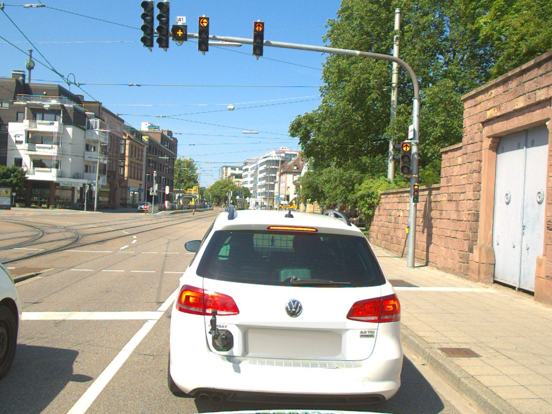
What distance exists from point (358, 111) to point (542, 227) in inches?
589

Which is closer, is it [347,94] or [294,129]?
[347,94]

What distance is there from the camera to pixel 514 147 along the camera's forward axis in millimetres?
10966

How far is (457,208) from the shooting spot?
13.2m

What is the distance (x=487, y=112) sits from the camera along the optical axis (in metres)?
11.6

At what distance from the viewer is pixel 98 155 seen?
246ft

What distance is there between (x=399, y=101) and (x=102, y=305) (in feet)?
68.9

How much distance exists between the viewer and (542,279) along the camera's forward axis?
9101 mm

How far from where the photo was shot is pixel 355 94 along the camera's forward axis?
24.1m

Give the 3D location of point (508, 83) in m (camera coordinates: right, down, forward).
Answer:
(4.42, -2.25, 10.66)

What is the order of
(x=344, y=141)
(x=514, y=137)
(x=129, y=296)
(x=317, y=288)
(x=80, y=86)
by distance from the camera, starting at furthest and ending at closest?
(x=344, y=141), (x=80, y=86), (x=514, y=137), (x=129, y=296), (x=317, y=288)

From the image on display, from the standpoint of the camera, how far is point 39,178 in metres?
67.7

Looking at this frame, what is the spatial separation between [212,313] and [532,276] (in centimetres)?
803

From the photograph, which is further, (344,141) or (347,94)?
(344,141)

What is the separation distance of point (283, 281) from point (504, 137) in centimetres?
922

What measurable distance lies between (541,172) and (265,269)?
25.8 ft

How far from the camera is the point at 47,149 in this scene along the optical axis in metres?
67.7

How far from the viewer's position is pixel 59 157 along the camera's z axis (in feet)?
228

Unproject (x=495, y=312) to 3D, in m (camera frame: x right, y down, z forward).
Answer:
(3.11, 1.42, 7.92)

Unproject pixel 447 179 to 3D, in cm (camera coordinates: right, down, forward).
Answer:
(429, -65, 1396)

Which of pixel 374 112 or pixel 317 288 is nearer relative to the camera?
pixel 317 288

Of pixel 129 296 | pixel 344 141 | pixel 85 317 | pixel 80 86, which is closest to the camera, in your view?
pixel 85 317

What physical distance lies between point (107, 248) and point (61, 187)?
5808 cm
